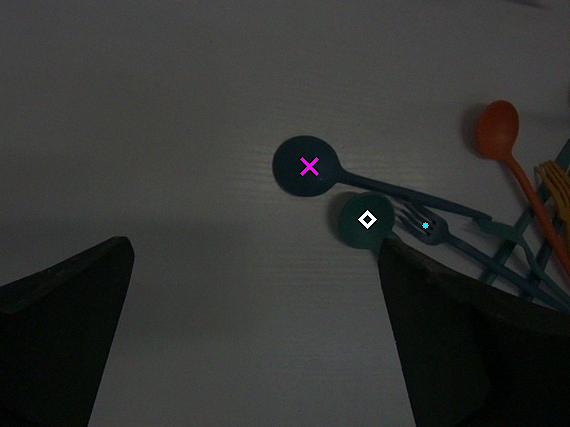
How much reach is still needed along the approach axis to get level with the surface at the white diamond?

about 0.088 meters

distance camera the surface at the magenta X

about 0.277 meters

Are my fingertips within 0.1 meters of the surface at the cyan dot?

nope

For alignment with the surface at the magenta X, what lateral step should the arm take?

0.033 meters right

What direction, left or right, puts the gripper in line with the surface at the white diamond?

right

